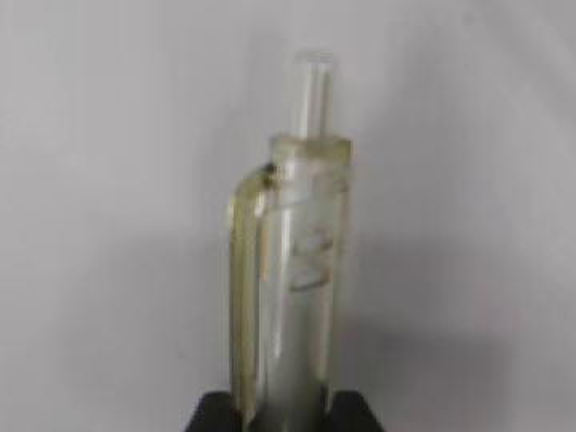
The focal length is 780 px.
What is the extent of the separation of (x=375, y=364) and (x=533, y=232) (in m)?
0.03

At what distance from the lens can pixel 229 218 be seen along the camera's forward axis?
114 millimetres

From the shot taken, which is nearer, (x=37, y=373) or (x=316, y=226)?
(x=316, y=226)

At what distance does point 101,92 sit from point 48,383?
47 millimetres

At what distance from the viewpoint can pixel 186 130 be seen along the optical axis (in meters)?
0.12

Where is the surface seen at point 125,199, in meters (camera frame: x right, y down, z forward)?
(-0.024, -0.002, 0.117)

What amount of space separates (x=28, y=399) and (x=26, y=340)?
1.0 centimetres

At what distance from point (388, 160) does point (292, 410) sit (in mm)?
39

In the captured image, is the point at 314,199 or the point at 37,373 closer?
the point at 314,199

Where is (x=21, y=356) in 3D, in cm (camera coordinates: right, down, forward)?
(-4.2, 2.2, 12.3)

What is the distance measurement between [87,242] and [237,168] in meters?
0.03

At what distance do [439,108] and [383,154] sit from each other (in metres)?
0.01

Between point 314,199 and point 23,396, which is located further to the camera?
point 23,396

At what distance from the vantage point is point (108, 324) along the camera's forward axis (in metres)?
0.12

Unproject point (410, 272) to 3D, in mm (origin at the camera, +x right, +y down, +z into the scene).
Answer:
(19, 9, 121)

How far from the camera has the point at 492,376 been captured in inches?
4.94

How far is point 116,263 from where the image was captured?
120 millimetres

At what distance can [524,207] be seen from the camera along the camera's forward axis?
0.390 feet

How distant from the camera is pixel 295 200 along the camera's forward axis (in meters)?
0.10

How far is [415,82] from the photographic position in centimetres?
11.4

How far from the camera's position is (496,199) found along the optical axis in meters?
0.12
